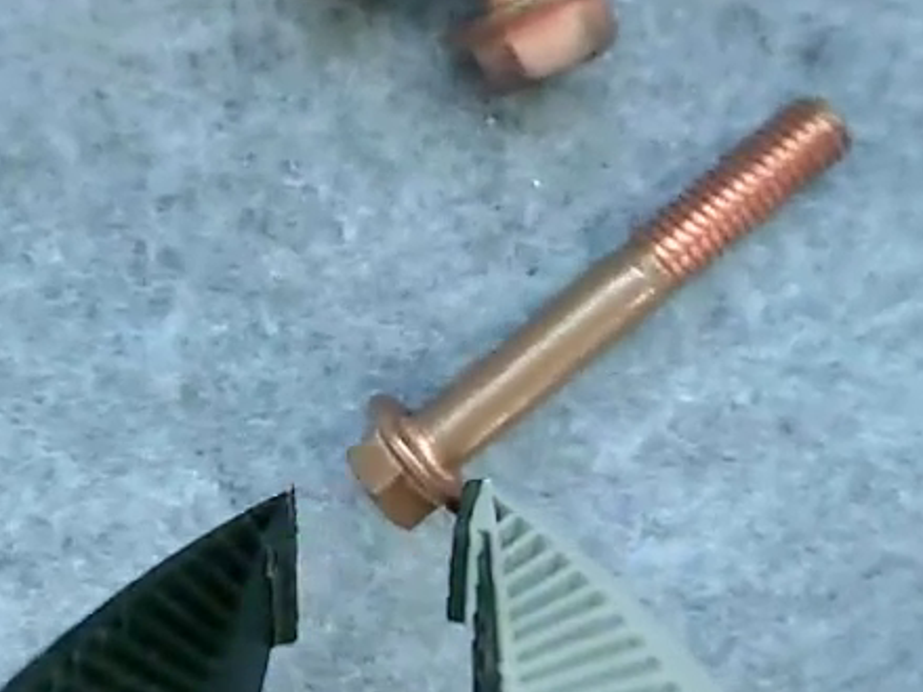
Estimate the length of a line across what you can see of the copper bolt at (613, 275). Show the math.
Real span: about 7.4 cm
Edge pixels: (368, 495), (810, 99)
Apparent span = sqrt((810 - 368)^2 + (495 - 99)^2) = 593 px
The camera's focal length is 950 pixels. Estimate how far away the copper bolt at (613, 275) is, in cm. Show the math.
Distance = focal length * real span / apparent span = 950 * 7.4 / 593 = 11.9 cm
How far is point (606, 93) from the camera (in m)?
0.12
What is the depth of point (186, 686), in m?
0.09
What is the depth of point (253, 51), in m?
0.12
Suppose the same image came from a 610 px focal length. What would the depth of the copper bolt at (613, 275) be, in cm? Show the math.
Distance = focal length * real span / apparent span = 610 * 7.4 / 593 = 7.6 cm
